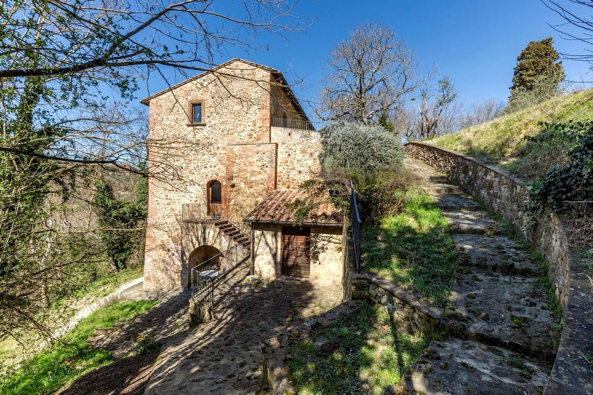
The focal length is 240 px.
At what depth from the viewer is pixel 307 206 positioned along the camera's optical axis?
8.85m

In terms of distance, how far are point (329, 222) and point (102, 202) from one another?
14689 mm

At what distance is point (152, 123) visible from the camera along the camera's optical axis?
43.0ft

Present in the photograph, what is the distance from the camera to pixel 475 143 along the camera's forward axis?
32.4 feet

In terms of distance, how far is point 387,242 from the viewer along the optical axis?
5359 millimetres

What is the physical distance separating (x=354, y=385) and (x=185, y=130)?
1343 cm

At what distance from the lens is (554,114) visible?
24.9 ft

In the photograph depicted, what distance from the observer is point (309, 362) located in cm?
291

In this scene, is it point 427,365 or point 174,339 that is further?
point 174,339

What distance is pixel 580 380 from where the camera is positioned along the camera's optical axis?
157 centimetres

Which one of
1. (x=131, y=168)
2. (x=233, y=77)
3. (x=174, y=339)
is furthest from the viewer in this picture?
(x=174, y=339)

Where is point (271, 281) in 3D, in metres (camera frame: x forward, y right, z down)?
(9.56, -1.00, 3.31)

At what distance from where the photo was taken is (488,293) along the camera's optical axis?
323cm

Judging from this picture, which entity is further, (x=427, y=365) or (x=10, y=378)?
(x=10, y=378)

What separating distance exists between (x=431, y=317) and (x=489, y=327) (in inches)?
22.2

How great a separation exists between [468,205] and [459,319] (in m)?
4.99

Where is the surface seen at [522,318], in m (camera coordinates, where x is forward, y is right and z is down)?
(2.70, 2.50, 1.34)

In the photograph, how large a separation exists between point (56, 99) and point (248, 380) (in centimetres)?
581

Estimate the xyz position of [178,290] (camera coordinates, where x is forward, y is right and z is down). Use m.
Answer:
(12.48, -6.07, 4.76)

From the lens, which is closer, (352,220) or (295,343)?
(295,343)

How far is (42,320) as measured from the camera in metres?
4.81

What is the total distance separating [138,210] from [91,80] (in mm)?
16346

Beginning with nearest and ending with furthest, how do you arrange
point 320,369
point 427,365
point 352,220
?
point 427,365
point 320,369
point 352,220
